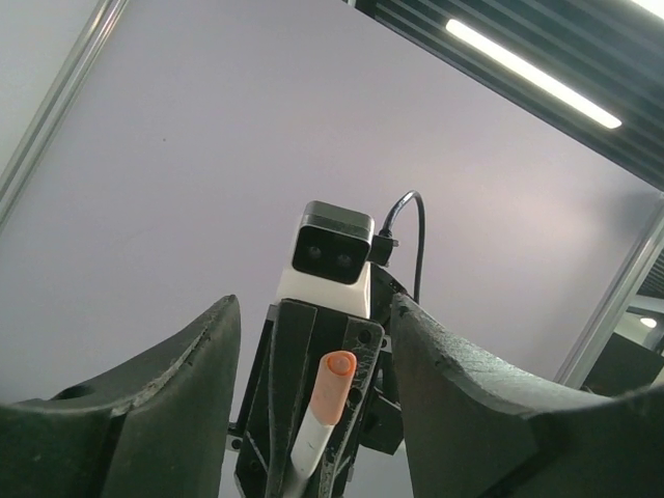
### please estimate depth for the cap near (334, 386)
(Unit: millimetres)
152 millimetres.

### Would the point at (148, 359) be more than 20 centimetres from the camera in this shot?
No.

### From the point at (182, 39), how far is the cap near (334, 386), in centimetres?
79.5 centimetres.

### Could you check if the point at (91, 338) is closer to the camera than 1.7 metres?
Yes.

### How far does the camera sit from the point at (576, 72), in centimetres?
247.8 centimetres.

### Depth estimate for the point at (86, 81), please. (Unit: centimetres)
77.0 centimetres.

